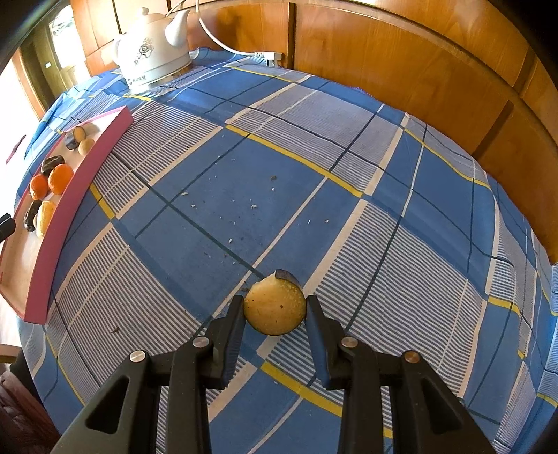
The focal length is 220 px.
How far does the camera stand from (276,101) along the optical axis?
0.239 meters

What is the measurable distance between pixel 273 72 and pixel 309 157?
0.236 m

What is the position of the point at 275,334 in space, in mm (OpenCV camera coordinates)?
(1, 50, 111)

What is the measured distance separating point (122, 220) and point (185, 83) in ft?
0.949

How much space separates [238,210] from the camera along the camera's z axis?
168 mm

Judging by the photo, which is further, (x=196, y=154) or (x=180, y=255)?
(x=196, y=154)

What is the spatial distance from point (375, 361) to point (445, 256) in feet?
0.505

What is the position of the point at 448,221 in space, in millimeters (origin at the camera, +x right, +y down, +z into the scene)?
(182, -23, 169)

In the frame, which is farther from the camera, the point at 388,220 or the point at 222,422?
the point at 388,220

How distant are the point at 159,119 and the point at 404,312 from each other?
349mm

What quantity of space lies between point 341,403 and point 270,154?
0.217m

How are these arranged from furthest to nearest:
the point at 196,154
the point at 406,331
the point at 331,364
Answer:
1. the point at 196,154
2. the point at 406,331
3. the point at 331,364

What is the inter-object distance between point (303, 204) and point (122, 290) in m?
0.164

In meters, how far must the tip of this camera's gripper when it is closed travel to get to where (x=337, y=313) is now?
0.043

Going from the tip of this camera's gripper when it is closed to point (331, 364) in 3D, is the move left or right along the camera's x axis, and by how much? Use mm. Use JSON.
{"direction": "right", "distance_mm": 20}

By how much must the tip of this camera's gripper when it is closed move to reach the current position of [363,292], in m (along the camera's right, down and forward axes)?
(0.063, -0.002, 0.012)

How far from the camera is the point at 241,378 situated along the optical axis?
116 mm

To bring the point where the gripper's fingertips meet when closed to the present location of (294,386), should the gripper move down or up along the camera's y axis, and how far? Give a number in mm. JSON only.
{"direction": "down", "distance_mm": 54}

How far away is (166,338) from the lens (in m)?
0.123

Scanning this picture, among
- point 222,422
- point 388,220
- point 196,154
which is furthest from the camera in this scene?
point 196,154

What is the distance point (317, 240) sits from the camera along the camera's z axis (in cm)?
15.9

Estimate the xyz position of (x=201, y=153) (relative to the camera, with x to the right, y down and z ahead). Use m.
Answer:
(-0.075, -0.093, 0.196)

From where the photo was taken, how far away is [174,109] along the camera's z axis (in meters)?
0.232

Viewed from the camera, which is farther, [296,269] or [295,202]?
[295,202]

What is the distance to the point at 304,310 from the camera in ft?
0.368

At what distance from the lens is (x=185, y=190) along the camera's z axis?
0.176m

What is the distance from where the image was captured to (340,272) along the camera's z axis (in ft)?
0.485
